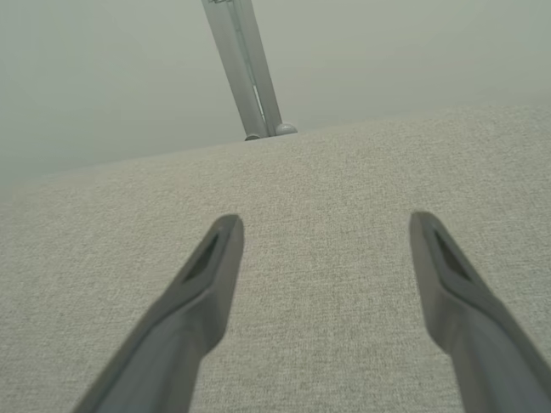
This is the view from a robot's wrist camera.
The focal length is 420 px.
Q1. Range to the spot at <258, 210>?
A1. The spot at <258, 210> sits about 32.6 cm away.

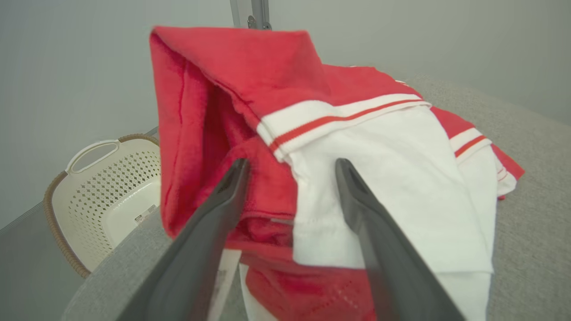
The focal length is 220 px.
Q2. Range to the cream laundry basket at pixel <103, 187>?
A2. The cream laundry basket at pixel <103, 187> sits about 50.6 cm away.

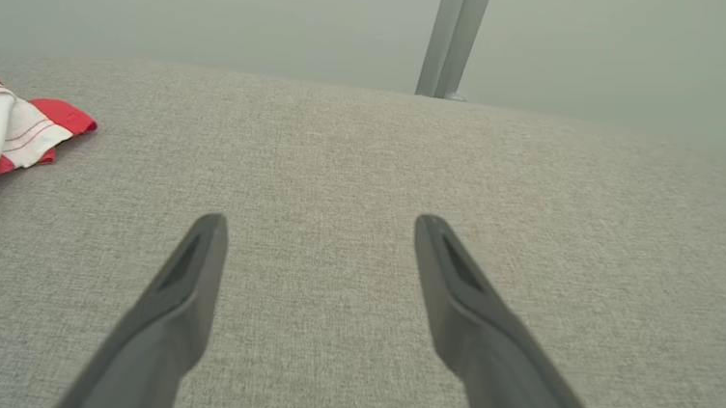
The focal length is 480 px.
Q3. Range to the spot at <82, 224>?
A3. The spot at <82, 224> sits about 21.0 cm away.

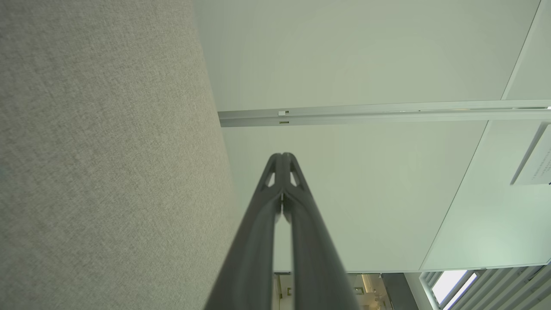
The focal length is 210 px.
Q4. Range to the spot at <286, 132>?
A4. The spot at <286, 132> sits about 75.1 cm away.

